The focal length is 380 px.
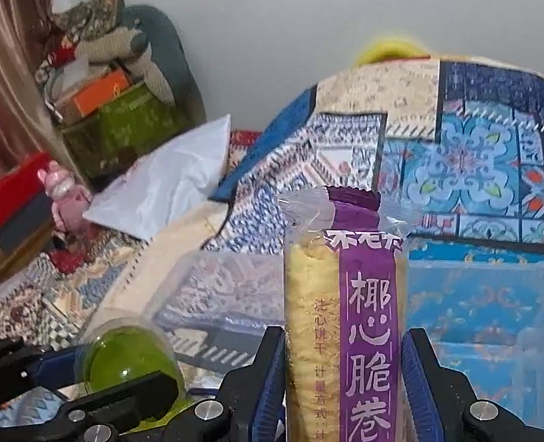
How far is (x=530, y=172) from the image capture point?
1.092ft

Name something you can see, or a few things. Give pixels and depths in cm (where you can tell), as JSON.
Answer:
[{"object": "jelly cup", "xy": [125, 363], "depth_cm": 16.2}, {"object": "bin", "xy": [536, 308]}, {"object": "upright purple-labelled roll pack", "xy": [344, 363], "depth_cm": 10.3}]

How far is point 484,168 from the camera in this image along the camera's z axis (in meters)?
0.363

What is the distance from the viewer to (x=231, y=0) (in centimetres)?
130.7

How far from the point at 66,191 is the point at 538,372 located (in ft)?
3.517

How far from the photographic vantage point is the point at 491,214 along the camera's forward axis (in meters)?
0.338

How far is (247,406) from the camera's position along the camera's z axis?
0.259ft

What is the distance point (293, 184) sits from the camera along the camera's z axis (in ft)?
1.490

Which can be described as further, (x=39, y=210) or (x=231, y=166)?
(x=39, y=210)

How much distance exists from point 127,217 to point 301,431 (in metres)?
0.852

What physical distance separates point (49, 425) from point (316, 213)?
120mm

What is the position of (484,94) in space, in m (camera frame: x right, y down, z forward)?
(0.267, -0.172, 0.414)

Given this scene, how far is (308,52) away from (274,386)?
4.605 feet

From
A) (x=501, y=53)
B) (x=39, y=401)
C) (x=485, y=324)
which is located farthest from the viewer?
(x=501, y=53)

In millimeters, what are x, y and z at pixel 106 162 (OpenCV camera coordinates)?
(-712, -253, 1491)

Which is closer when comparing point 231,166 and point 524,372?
point 524,372

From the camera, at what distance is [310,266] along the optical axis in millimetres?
111

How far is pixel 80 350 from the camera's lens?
16.1 centimetres
